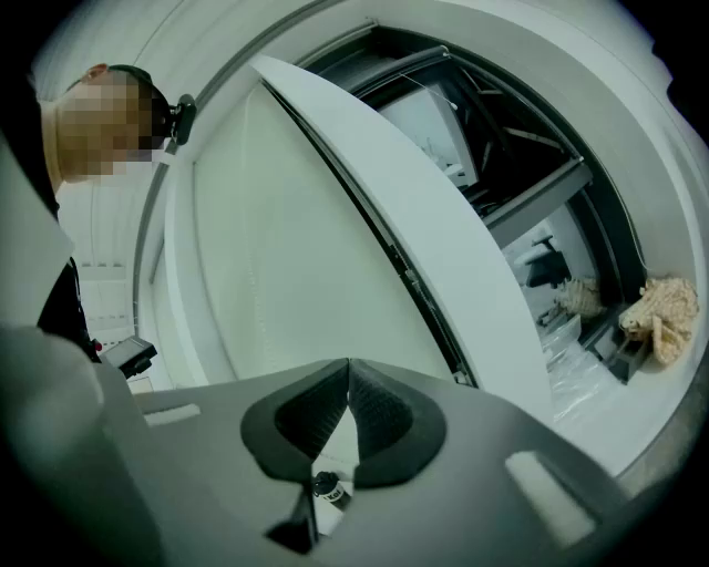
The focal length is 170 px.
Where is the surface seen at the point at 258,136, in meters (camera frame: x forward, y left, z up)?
(0.495, 0.377, 0.570)

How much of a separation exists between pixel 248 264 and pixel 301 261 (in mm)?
224

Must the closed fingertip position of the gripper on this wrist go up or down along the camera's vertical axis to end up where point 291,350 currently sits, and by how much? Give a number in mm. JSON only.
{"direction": "down", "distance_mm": 145}

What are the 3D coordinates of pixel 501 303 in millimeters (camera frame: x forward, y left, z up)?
(158, -174, -29)

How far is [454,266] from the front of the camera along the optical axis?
0.585 ft

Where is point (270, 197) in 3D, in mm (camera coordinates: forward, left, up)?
(452, 251, 249)

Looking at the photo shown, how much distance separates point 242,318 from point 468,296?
629 millimetres

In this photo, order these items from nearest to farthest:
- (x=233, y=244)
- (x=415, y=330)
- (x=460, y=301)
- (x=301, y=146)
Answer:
(x=460, y=301) < (x=415, y=330) < (x=301, y=146) < (x=233, y=244)

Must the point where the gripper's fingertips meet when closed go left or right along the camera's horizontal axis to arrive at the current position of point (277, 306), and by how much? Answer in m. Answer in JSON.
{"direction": "left", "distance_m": 0.204}

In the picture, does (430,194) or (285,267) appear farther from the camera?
(285,267)

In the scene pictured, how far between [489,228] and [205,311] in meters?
1.06

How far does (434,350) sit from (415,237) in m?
0.23

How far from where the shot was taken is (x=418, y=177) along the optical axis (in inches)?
7.43

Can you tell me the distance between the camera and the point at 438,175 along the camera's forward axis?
0.589ft

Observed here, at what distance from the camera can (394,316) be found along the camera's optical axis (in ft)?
1.06

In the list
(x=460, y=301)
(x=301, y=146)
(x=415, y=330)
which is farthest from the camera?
(x=301, y=146)

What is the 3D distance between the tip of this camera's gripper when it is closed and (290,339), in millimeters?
376

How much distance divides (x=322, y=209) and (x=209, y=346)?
0.67 meters

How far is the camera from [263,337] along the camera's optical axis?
47.1cm

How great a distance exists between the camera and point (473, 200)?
2.916 feet

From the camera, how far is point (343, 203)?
364 mm

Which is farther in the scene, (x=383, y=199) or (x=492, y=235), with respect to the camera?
(x=492, y=235)

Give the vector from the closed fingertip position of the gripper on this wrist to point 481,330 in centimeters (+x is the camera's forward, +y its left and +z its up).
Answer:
(6.1, -16.0, -0.9)

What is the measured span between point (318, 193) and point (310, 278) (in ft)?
0.71

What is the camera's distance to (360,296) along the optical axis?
0.35 meters

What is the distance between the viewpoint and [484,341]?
165 millimetres

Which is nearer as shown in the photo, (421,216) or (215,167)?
(421,216)
